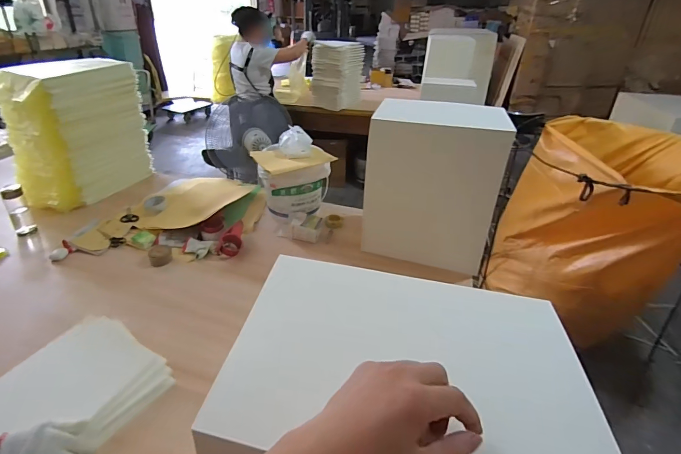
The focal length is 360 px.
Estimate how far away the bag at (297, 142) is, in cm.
138.8
